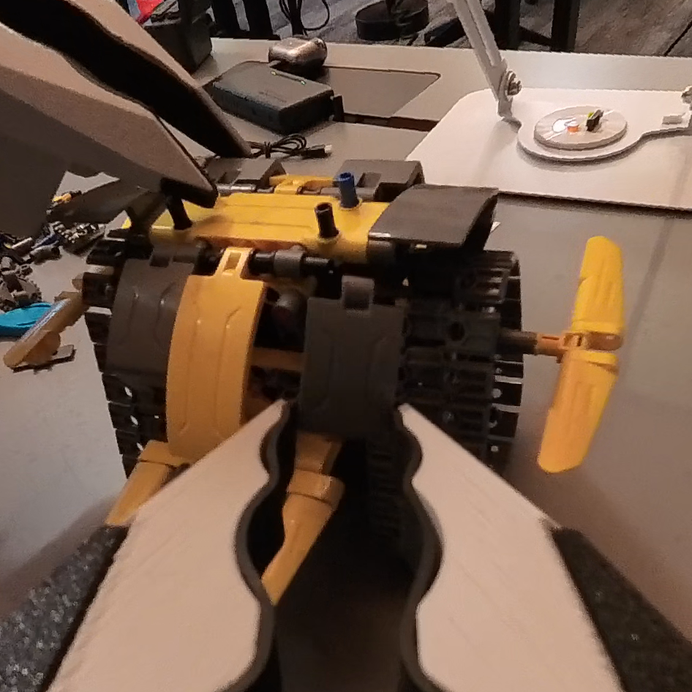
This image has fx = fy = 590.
**Question:** What is the depth value of point [513, 580]? No need to be exact.
**Answer:** 3 inches

**Question:** Could you figure out which of point [284, 30] and point [501, 399] is farther away?
**Answer:** Point [284, 30]

**Question:** Depth estimate for point [192, 563], please. No need to be exact.
**Answer:** 3 inches

**Question:** Need depth of point [683, 554] from the camera. No need to be exact.
**Answer:** 8 inches

**Question:** Distance of point [514, 398] from the lens? No need to be exact.
**Answer:** 8 inches

**Question:** Give the depth of point [286, 680] relative to the camera. No need to be exact.
**Answer:** 7 inches

**Question:** Give the 3D distance separating point [514, 398] and point [286, 680]. No need to be exact.
**Answer:** 5 inches

